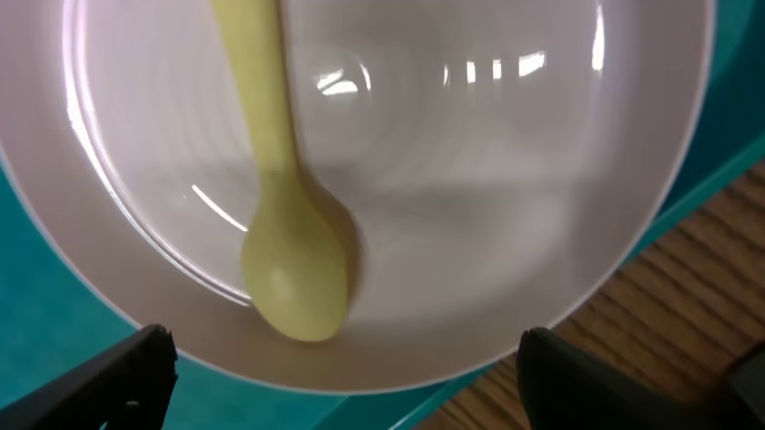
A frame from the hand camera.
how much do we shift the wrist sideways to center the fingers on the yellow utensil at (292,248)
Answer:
left 1.7 cm
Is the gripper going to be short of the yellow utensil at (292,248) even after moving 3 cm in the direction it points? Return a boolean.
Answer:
true
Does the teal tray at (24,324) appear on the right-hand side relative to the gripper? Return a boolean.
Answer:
false
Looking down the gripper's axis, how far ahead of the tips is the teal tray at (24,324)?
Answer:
~6.3 cm
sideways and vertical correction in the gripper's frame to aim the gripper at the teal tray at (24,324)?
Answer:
left 13.4 cm and down 5.1 cm
